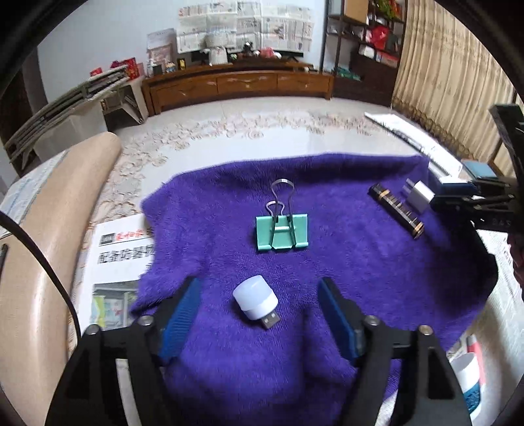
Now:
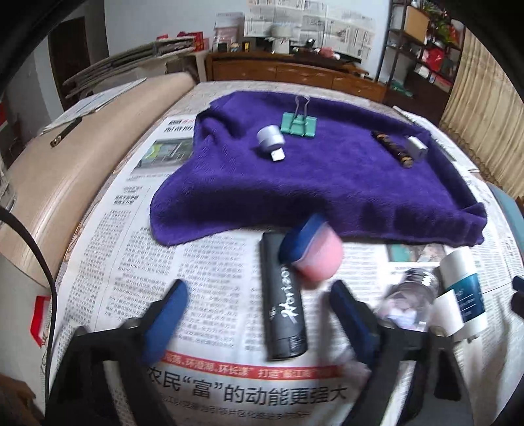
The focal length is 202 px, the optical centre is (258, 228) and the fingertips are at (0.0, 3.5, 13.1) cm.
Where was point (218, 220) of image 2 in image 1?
out of view
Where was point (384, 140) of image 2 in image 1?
[388, 201]
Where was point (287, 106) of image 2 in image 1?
[251, 185]
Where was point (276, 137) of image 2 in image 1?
[265, 304]
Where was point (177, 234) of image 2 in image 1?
out of view
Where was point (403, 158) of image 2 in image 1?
[416, 228]
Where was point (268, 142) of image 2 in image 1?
[256, 312]
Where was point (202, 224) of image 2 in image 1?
out of view
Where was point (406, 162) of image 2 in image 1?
[419, 232]
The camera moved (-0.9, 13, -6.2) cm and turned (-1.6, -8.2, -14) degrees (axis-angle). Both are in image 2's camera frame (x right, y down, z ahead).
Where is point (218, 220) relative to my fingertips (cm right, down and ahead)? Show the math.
Match in image 1: out of view, so can't triangulate
Estimated depth ≈ 14.0 cm
Right of the camera = (x − centre x) × depth / focal length = (218 − 258) × 14.0 / 202 = -2.8 cm
Down from the camera = (y − centre y) × depth / focal length = (220 − 228) × 14.0 / 202 = -0.6 cm
Offset = (right, down, depth) − fingertips = (-2.8, -0.6, 14.0) − (0.0, 3.5, 13.1) = (-2.8, -4.1, 0.9) cm
Would the fingertips close on that exact spot? no
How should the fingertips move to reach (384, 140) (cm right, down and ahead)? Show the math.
Match in image 1: (388, 201)
Lens distortion: too large to triangulate
Estimated depth ≈ 22.6 cm
Right of the camera ≈ 17.9 cm
Down from the camera ≈ -12.5 cm
Offset = (right, down, depth) − fingertips = (17.9, -12.5, 22.6) − (0.0, 3.5, 13.1) = (17.9, -16.0, 9.5) cm
Would the fingertips close on that exact spot? no
